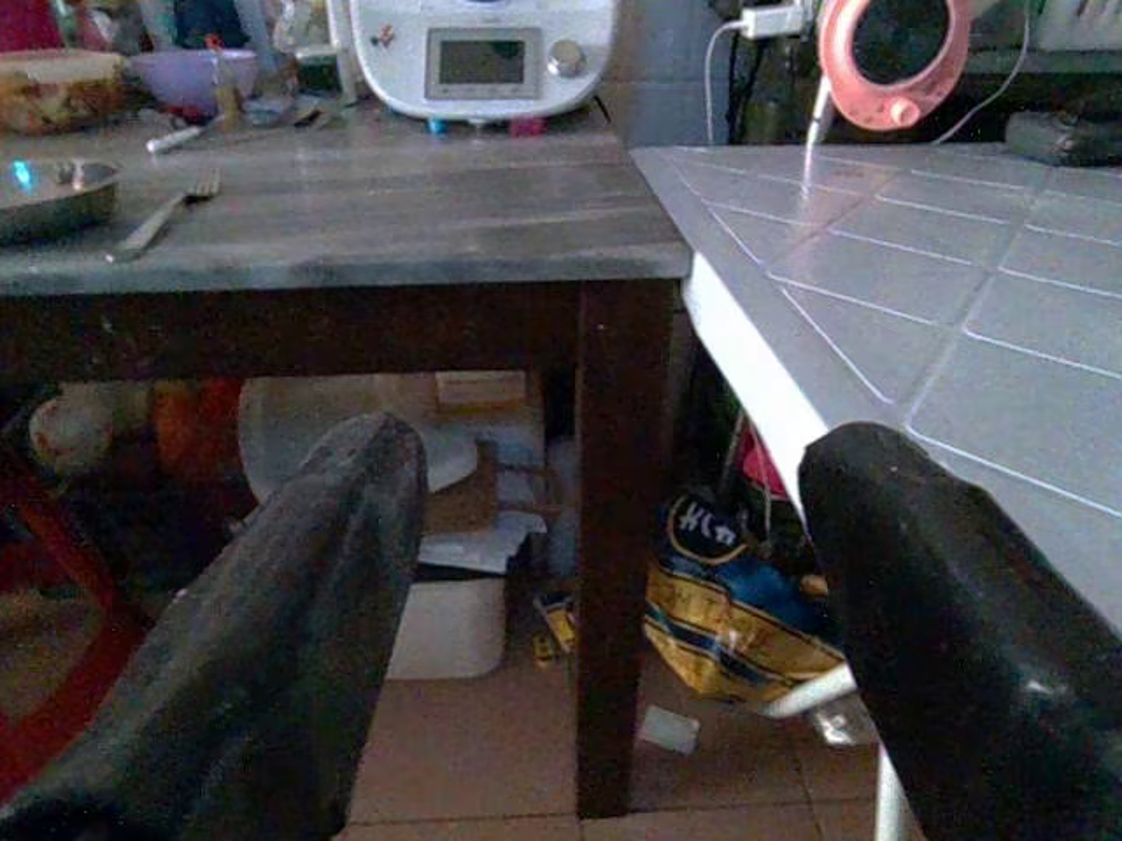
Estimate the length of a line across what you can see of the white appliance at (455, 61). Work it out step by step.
Physical span ~ 25.6 cm
Endpoints: (358, 61), (607, 61)
Span in the image = 607 - 358 = 249 px
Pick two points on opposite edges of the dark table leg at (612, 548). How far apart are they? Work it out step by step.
Physical span ~ 6.1 cm
Endpoints: (579, 547), (653, 550)
Span in the image = sqrt((653 - 579)**2 + (550 - 547)**2) = 74 px
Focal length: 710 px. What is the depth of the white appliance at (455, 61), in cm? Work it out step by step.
Depth = focal length * physical span / span in the image = 710 * 25.6 / 249 = 73.0 cm
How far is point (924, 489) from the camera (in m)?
0.080
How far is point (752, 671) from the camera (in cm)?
86.2
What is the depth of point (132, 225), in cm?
47.5
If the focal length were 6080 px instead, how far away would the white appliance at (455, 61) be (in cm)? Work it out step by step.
Depth = focal length * physical span / span in the image = 6080 * 25.6 / 249 = 625.1 cm
